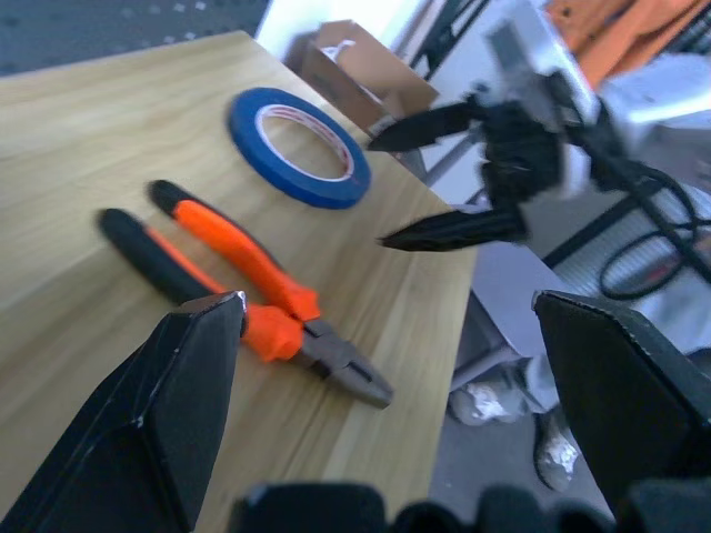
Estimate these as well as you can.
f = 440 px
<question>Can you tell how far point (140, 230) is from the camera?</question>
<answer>7.4 in</answer>
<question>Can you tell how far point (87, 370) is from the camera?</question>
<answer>6.3 in</answer>
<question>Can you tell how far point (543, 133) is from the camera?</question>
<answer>9.0 in</answer>
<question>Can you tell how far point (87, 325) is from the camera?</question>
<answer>6.7 in</answer>
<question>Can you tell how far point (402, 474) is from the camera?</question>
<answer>8.1 in</answer>
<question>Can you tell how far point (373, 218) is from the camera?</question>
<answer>12.7 in</answer>
